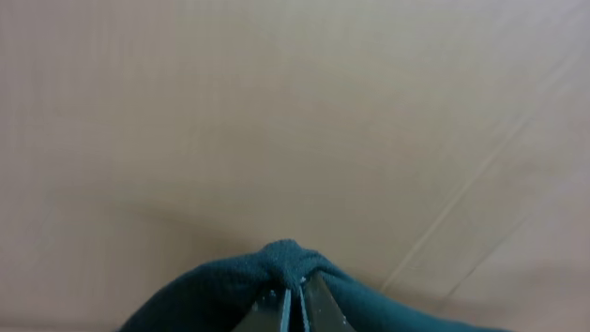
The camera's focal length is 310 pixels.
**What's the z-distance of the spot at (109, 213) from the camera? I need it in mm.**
342

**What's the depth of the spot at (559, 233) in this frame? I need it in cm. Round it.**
44

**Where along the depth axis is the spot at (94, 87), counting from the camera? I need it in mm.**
266

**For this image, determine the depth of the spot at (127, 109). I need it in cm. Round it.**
28

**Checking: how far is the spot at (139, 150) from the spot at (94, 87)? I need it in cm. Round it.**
7

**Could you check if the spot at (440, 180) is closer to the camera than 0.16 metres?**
Nope.

